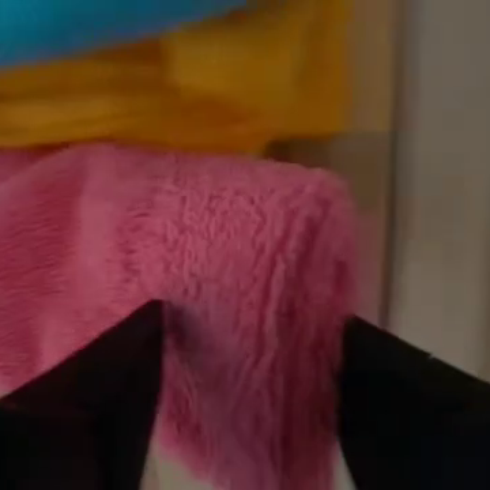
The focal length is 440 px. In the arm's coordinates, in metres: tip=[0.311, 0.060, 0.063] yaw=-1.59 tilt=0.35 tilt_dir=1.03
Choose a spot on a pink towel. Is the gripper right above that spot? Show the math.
Pink towel: at (244, 272)
Going straight down, the gripper lands at: (246, 325)
Offset right in the picture ≈ 0.004 m
Offset up in the picture ≈ 0.017 m
Picture right, in the arm's axes = (cos(yaw), sin(yaw)) = (cos(-1.59), sin(-1.59)) = (-0.019, -1.000)
Picture up, in the arm's axes = (-sin(yaw), cos(yaw)) = (1.000, -0.019)
Move = offset right · picture right + offset up · picture up = 0.004 · (-0.019, -1.000) + 0.017 · (1.000, -0.019) = (0.017, -0.004) m
Goal = tip + move = (0.311, 0.060) + (0.017, -0.004) = (0.328, 0.056) m
Length of the move = √(0.017² + (-0.004)²) = 0.017 m
Lined up (within 0.02 m)? 0.017 < 0.02, so yes
